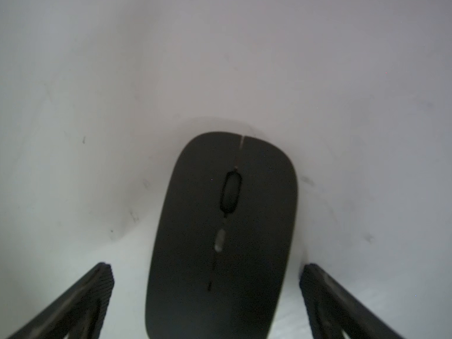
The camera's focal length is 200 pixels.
Getting the TCP in line with the black mouse near [224, 236] takes 0 inches right and 1 inch up.
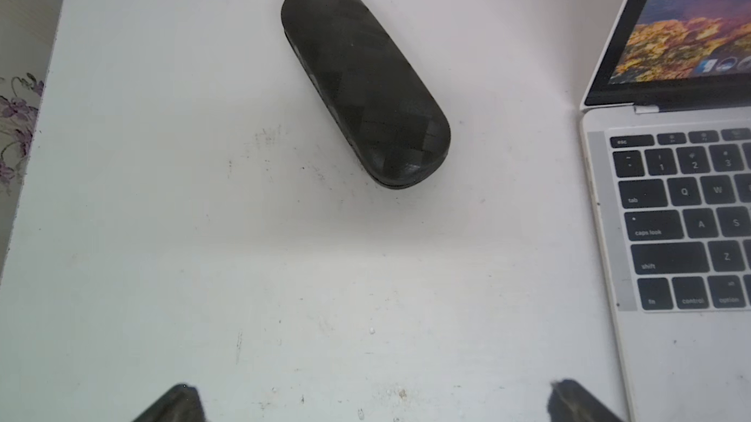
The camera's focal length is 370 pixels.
Getting the TCP in line with the long black oval case near [390, 119] takes 0 inches right and 1 inch up.
